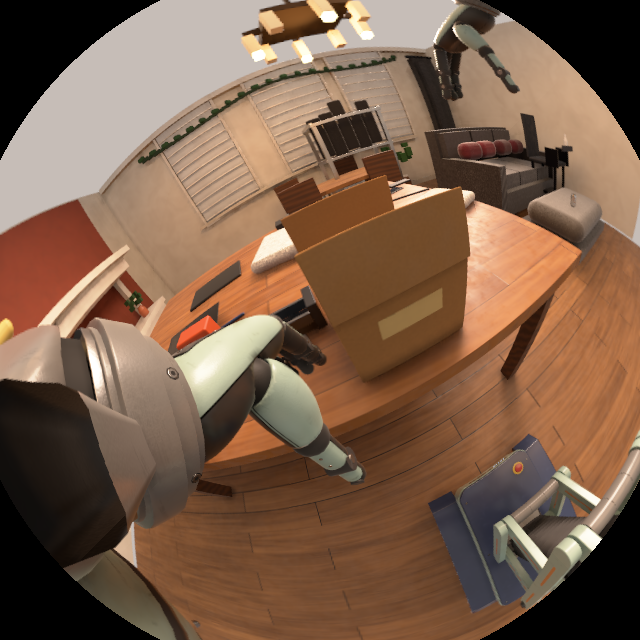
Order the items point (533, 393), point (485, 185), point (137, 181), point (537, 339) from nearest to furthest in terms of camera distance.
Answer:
point (533, 393), point (537, 339), point (485, 185), point (137, 181)

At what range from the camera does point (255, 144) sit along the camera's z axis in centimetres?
237.1

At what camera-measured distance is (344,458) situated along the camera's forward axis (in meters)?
0.108

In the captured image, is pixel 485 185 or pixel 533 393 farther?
pixel 485 185

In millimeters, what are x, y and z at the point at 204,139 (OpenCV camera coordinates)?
(-1701, -2658, 2051)

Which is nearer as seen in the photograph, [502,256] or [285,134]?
[502,256]

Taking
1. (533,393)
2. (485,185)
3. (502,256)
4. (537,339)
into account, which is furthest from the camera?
(485,185)

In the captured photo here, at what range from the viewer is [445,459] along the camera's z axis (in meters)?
0.703

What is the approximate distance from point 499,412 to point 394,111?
4.297m

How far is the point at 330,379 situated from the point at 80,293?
2395 mm

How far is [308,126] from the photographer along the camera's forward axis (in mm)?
1688

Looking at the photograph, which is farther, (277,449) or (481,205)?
(481,205)

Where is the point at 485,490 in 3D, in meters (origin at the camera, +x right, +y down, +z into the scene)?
(0.574, 0.591, 0.416)

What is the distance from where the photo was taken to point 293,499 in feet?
2.703

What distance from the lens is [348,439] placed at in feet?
3.187

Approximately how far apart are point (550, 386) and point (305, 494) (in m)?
1.382

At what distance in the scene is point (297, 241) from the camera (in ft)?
1.260

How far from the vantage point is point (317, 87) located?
1.886 metres

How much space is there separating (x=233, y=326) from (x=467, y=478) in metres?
1.078

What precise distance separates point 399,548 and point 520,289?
104.5cm

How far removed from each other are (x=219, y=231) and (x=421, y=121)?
4.197 m

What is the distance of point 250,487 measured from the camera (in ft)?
3.062

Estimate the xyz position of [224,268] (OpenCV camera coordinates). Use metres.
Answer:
(-0.595, -0.321, 1.227)
